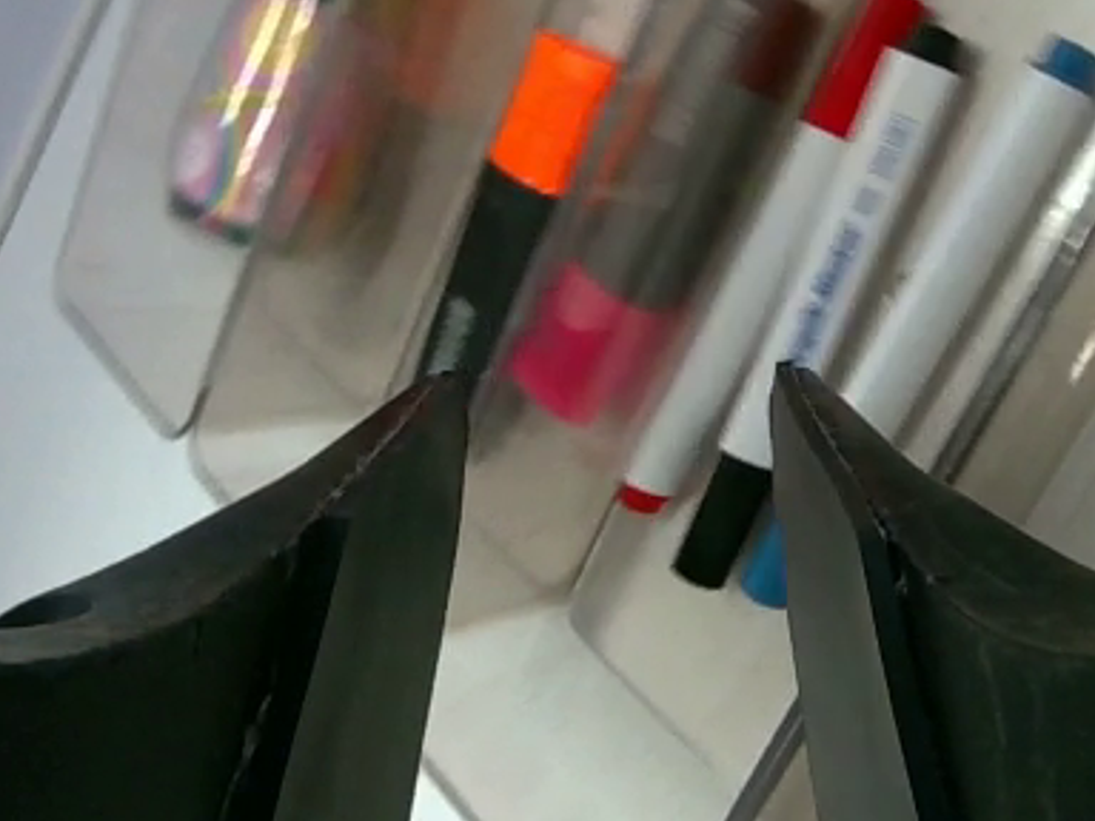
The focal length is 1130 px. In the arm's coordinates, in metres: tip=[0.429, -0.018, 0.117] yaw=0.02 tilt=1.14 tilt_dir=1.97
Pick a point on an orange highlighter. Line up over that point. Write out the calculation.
Orange highlighter: pixel (566, 81)
Spot straight below the gripper: (897, 396)
Offset right in the image: about -0.073 m
Offset up in the image: about 0.071 m
Image right, in the arm's axes = (cos(yaw), sin(yaw)) = (cos(0.02), sin(0.02)) = (1.000, 0.020)
Image up, in the arm's axes = (-sin(yaw), cos(yaw)) = (-0.020, 1.000)
Move = offset right * image right + offset up * image up = -0.073 * (1.000, 0.020) + 0.071 * (-0.020, 1.000) = (-0.074, 0.070) m
Target = tip + move = (0.429, -0.018) + (-0.074, 0.070) = (0.355, 0.052) m
Distance to move = sqrt((-0.074)^2 + 0.070^2) = 0.102 m
Already lined up (within 0.02 m)? 0.102 >= 0.02, so no
